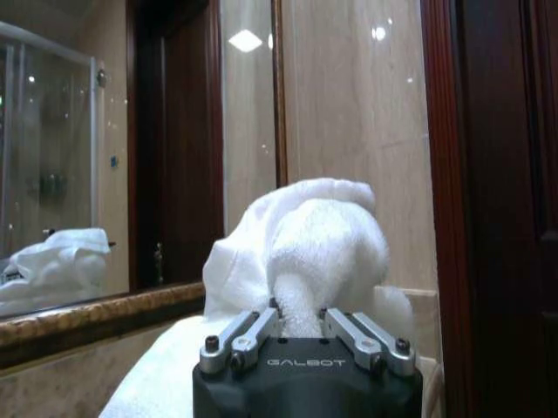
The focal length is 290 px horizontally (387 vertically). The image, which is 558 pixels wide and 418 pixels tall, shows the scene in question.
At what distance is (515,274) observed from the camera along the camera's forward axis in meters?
0.664

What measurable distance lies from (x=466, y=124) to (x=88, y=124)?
208.9 centimetres

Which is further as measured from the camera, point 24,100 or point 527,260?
point 24,100

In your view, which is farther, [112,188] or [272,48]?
[112,188]

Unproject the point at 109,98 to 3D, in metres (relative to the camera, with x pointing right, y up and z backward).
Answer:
(-1.084, 0.532, -1.784)

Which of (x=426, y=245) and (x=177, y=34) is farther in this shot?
(x=177, y=34)

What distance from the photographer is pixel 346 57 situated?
85.2 cm

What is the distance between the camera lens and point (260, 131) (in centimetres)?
105.1

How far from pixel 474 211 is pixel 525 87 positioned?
0.779 ft

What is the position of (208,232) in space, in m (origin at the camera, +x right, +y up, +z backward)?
(-0.333, -0.069, -1.295)

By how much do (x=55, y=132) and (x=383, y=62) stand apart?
2.066m

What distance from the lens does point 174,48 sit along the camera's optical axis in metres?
1.550

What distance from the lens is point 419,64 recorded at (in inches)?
28.53

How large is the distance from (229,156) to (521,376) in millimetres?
1004

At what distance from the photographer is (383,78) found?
78.1 centimetres

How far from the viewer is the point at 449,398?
635mm

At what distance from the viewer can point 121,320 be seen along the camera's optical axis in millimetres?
461
